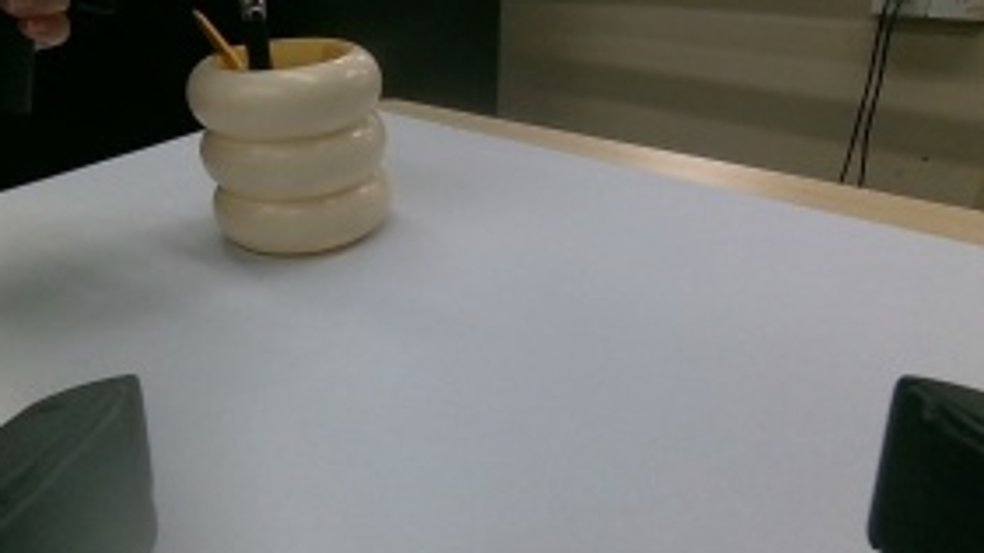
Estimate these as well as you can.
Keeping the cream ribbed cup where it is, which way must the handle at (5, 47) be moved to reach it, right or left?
right

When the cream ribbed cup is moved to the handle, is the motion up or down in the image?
up

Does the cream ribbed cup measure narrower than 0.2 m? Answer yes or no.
yes

